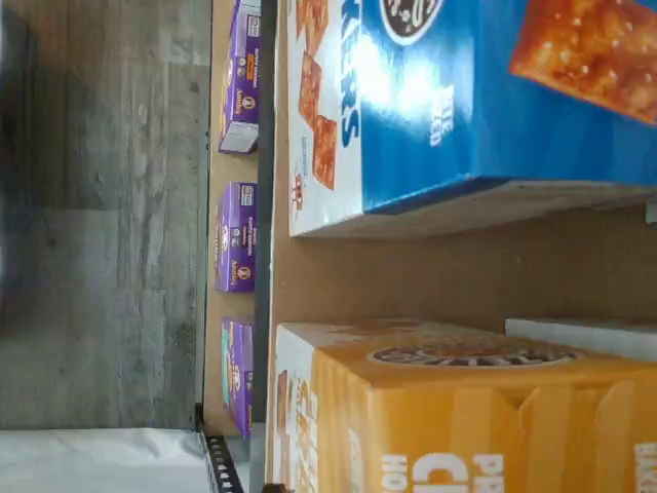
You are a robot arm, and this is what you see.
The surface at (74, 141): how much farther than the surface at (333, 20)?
Around 74.9 cm, I think.
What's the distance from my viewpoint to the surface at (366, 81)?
Roughly 19.8 cm.
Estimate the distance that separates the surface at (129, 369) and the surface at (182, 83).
approx 47.3 cm
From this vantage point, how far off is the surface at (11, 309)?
The camera is 95.2 cm from the surface at (11, 309).
